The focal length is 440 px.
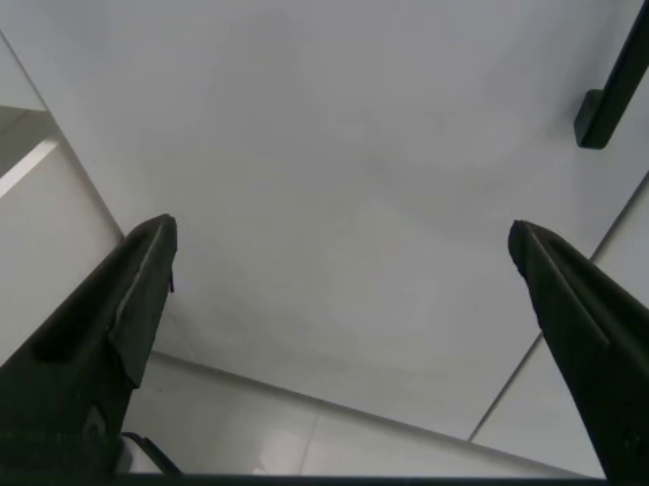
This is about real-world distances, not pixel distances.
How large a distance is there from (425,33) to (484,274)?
18.7 centimetres

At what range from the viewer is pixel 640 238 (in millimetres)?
272

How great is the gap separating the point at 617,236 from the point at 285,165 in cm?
21.7

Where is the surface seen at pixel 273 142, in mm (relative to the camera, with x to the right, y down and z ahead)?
(-35, -68, 298)

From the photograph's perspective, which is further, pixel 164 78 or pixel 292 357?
pixel 292 357

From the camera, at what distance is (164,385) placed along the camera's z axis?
2.406 feet

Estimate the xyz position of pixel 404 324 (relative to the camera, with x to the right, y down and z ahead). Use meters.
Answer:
(0.075, 0.077, 0.419)

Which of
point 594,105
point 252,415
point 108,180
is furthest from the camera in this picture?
point 252,415

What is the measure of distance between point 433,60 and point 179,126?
0.595ft

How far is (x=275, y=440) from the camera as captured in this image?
661mm

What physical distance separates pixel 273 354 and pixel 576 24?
478 millimetres

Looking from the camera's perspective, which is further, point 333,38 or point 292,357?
point 292,357

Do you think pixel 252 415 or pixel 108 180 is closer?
pixel 108 180

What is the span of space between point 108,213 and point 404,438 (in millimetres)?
504

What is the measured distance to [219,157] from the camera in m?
0.324

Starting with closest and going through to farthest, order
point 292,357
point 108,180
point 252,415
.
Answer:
point 108,180 → point 292,357 → point 252,415

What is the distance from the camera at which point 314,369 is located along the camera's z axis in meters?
0.559

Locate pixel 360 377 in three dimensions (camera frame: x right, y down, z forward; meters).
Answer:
(0.042, 0.162, 0.535)

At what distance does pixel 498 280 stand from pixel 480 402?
21.6cm

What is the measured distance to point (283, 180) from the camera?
0.323 meters

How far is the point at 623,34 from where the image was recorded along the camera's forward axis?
0.642ft

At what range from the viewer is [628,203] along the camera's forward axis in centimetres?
26.0

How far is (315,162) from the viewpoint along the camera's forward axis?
30.1cm
